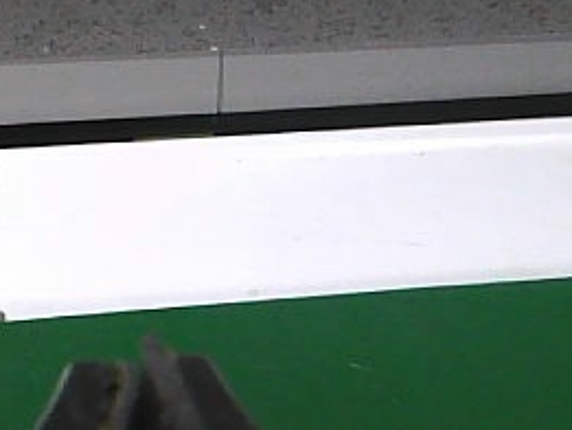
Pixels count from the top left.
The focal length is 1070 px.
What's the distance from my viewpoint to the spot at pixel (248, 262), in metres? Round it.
roughly 0.50m

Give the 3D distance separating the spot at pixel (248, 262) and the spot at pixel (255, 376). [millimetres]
roughly 141mm

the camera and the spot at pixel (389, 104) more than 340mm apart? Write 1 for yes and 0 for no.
1

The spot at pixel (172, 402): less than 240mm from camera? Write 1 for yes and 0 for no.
1

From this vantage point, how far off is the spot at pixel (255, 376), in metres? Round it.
roughly 0.37m

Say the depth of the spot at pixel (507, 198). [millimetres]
roughly 552mm

